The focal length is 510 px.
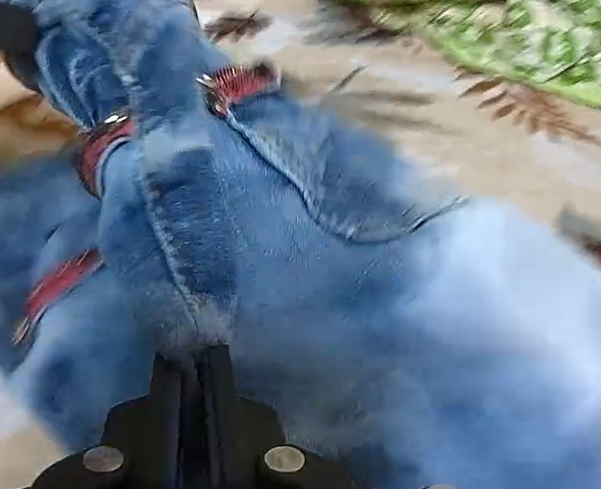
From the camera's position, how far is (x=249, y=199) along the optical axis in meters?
0.14

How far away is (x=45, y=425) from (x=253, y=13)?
0.45m

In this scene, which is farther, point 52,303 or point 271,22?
point 271,22

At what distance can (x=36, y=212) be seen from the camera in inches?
9.10

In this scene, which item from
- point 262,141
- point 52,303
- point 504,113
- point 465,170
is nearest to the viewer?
point 262,141

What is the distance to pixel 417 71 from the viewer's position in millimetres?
414

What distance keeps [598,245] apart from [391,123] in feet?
0.55

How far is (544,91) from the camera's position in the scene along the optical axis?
16.22 inches

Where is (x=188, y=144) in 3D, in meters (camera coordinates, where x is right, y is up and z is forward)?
(-0.030, 0.027, 0.133)

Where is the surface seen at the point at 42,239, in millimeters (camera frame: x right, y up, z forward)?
(-120, 2, 220)

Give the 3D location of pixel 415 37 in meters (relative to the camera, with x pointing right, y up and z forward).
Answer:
(0.117, 0.192, 0.453)

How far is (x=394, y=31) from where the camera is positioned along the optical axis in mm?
465

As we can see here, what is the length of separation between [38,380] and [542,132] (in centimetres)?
37.9

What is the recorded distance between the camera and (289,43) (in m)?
0.45

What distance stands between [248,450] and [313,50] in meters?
0.41

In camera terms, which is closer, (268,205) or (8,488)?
(268,205)

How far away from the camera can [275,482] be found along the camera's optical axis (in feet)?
0.24

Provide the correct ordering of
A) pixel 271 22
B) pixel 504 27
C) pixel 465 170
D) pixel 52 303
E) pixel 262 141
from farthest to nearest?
pixel 271 22 > pixel 504 27 > pixel 465 170 > pixel 52 303 > pixel 262 141

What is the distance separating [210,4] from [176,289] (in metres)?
0.48

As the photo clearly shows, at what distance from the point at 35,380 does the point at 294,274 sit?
0.389 feet

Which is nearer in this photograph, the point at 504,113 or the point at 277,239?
the point at 277,239

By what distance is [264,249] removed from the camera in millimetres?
141

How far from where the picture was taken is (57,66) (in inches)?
6.28
